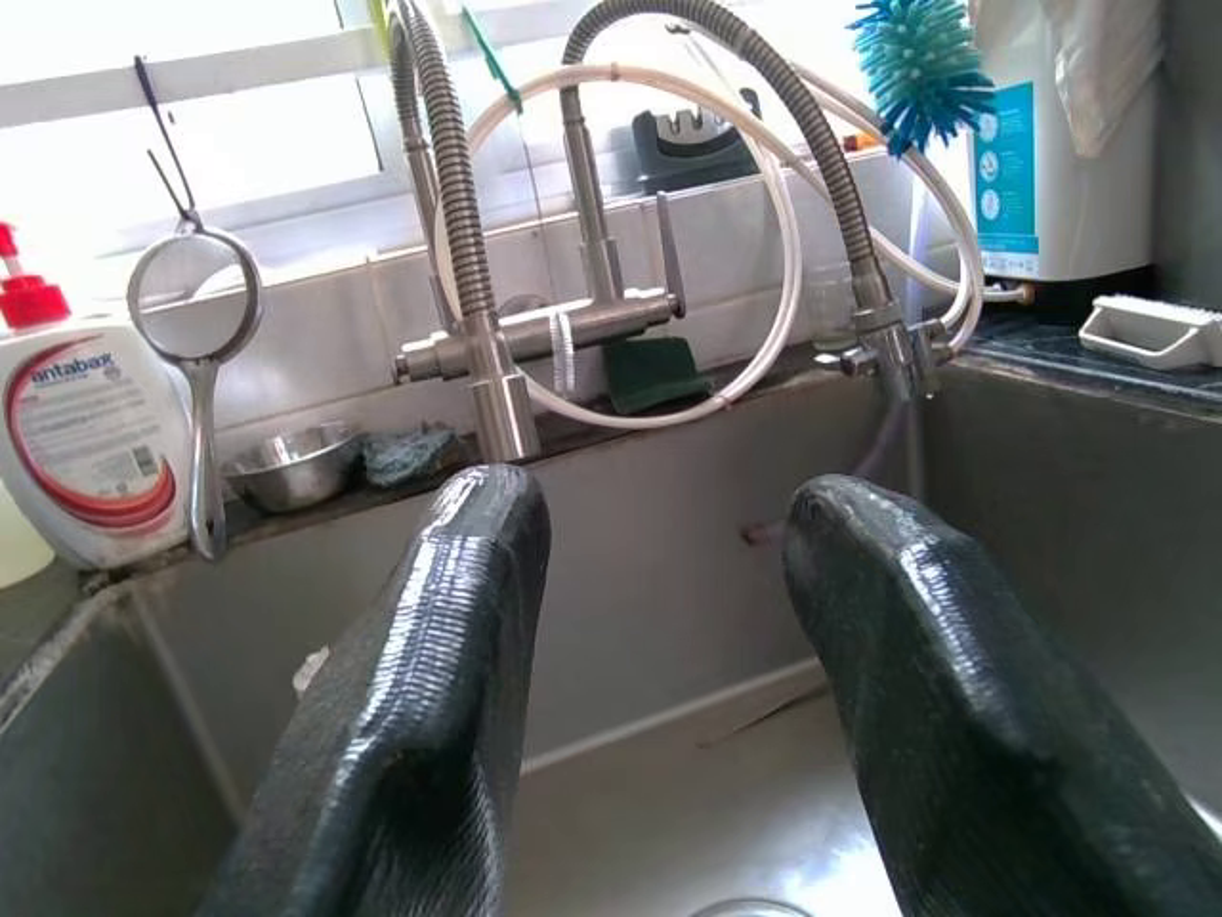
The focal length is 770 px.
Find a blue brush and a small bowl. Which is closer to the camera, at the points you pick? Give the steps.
Blue brush: at (930, 90), depth: about 39.0 cm
Small bowl: at (291, 472), depth: about 45.8 cm
Depths: 39.0 < 45.8
Closer to the camera: blue brush
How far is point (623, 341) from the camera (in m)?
0.54
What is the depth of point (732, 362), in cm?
57.1
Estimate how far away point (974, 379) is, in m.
0.48
